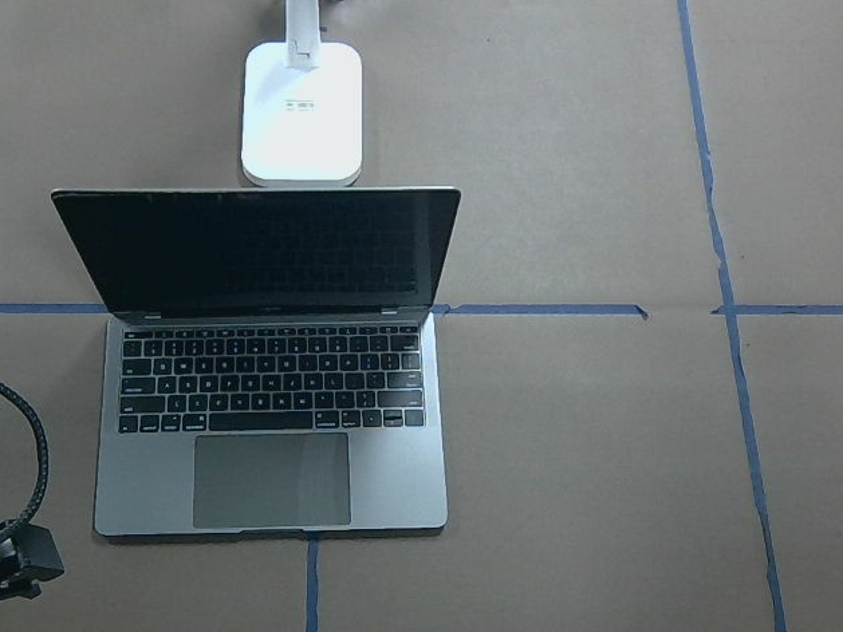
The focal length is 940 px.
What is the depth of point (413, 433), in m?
0.84
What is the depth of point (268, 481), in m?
0.83
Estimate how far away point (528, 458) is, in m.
0.85
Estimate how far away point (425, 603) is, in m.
0.80
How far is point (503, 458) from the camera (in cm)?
85.0
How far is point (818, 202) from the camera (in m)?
0.94
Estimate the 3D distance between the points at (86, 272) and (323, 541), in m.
0.34
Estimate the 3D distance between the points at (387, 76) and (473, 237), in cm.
21.1
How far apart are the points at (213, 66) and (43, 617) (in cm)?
59.3
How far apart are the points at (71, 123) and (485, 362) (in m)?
0.49
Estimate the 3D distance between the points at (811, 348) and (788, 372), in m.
0.04
